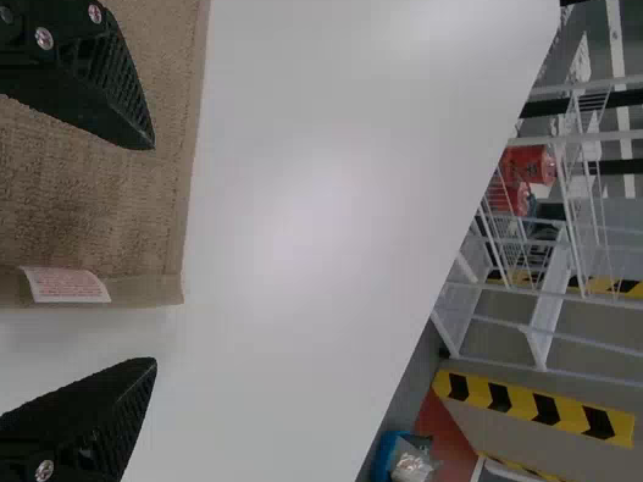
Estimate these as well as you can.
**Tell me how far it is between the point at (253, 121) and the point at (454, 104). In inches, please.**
10.1 inches.

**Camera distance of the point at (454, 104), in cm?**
46.3 centimeters.

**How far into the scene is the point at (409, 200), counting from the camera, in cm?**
40.8 centimeters.

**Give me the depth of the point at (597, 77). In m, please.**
4.373 meters.

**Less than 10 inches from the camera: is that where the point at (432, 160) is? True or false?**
False.

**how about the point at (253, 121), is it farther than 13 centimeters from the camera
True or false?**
True.

